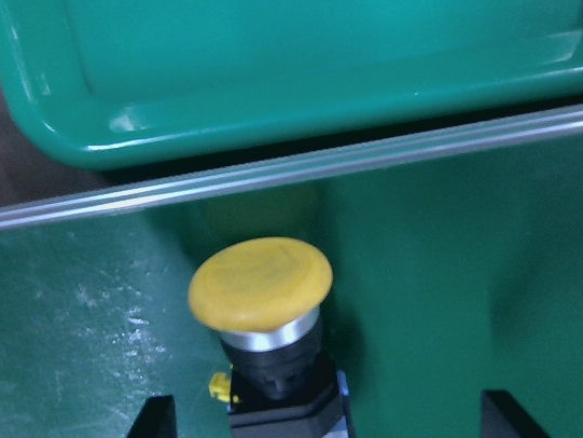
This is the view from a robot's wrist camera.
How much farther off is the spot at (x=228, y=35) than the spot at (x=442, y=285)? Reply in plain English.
Around 0.038 m deeper.
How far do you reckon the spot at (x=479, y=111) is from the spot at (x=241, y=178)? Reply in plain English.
The distance is about 0.096 m.
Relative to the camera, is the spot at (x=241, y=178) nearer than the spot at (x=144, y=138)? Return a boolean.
true
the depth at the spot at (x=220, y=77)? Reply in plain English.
Somewhere near 0.198 m.
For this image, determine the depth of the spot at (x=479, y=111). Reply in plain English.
About 0.186 m from the camera.
